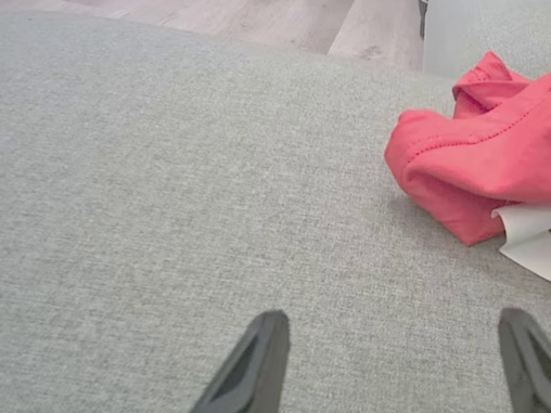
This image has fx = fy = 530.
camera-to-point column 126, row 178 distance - 236 millimeters.
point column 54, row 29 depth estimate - 404 millimeters.
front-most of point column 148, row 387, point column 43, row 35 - Point column 148, row 387.
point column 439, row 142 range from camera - 206 millimeters.
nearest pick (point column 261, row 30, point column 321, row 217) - Point column 321, row 217.
